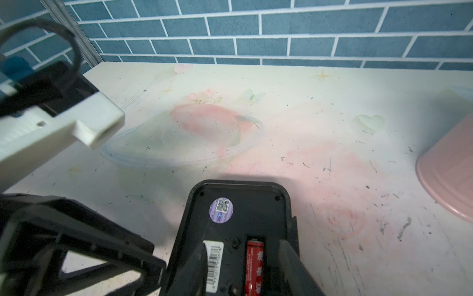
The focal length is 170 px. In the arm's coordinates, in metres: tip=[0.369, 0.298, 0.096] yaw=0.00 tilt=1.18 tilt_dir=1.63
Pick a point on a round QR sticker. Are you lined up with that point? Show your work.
Round QR sticker: pixel (222, 209)
Going straight down, the gripper lands at: (247, 263)
Offset right in the image ≈ -0.022 m
Offset up in the image ≈ 0.041 m
Image right, in the arm's axes = (cos(yaw), sin(yaw)) = (cos(0.00), sin(0.00)) = (1.000, 0.000)
Image up, in the arm's axes = (-sin(yaw), cos(yaw)) = (0.000, 1.000)
Move = offset right × image right + offset up × image up = -0.022 × (1.000, 0.000) + 0.041 × (0.000, 1.000) = (-0.022, 0.041) m
New position = tip + move = (0.369, 0.298) + (-0.022, 0.041) = (0.347, 0.339) m
Length of the move = √((-0.022)² + 0.041²) = 0.047 m
Lined up (within 0.02 m)? 0.047 ≥ 0.02, so no
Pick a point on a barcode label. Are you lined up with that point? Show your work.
Barcode label: pixel (213, 264)
Going straight down, the gripper lands at: (247, 263)
Offset right in the image ≈ -0.026 m
Offset up in the image ≈ -0.001 m
Image right, in the arm's axes = (cos(yaw), sin(yaw)) = (cos(0.00), sin(0.00)) = (1.000, 0.000)
Image up, in the arm's axes = (-sin(yaw), cos(yaw)) = (0.000, 1.000)
Move = offset right × image right + offset up × image up = -0.026 × (1.000, 0.000) + (-0.001) × (0.000, 1.000) = (-0.026, -0.001) m
New position = tip + move = (0.369, 0.298) + (-0.026, -0.001) = (0.343, 0.297) m
Length of the move = √((-0.026)² + (-0.001)²) = 0.026 m
Lined up (within 0.02 m)? 0.026 ≥ 0.02, so no
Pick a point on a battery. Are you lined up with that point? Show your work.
Battery: pixel (254, 268)
Going straight down, the gripper lands at: (247, 263)
Offset right in the image ≈ 0.006 m
Offset up in the image ≈ -0.004 m
Image right, in the arm's axes = (cos(yaw), sin(yaw)) = (cos(0.00), sin(0.00)) = (1.000, 0.000)
Image up, in the arm's axes = (-sin(yaw), cos(yaw)) = (0.000, 1.000)
Move = offset right × image right + offset up × image up = 0.006 × (1.000, 0.000) + (-0.004) × (0.000, 1.000) = (0.006, -0.004) m
New position = tip + move = (0.369, 0.298) + (0.006, -0.004) = (0.375, 0.294) m
Length of the move = √(0.006² + (-0.004)²) = 0.007 m
Lined up (within 0.02 m)? 0.007 < 0.02, so yes
